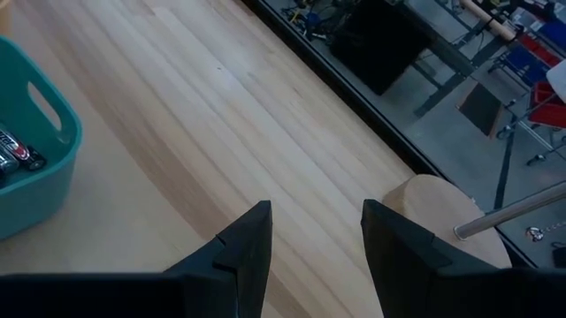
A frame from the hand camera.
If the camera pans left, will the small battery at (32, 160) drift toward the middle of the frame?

Yes

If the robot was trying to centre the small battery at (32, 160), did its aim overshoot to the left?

No

